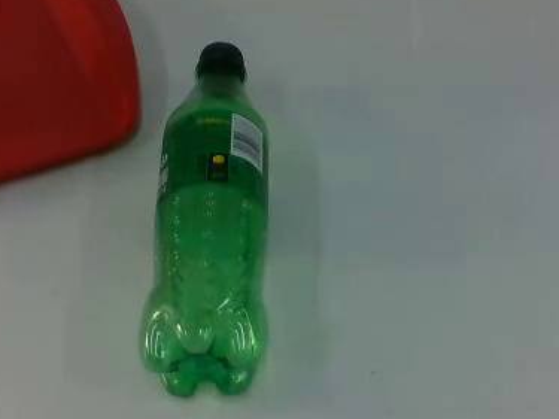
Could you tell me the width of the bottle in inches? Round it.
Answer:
2
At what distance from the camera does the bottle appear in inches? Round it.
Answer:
17
